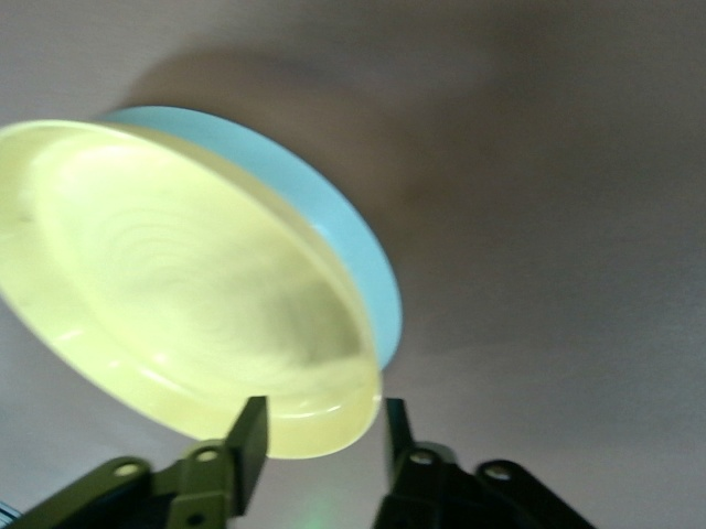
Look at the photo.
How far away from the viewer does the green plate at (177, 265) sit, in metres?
That's 0.192 metres.

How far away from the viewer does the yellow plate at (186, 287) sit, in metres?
That's 0.200 metres.

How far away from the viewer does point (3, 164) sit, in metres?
That's 0.167 metres.

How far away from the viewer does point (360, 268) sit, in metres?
That's 0.169 metres.

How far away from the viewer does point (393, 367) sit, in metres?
That's 0.217 metres.

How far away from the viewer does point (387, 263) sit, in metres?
That's 0.175 metres.

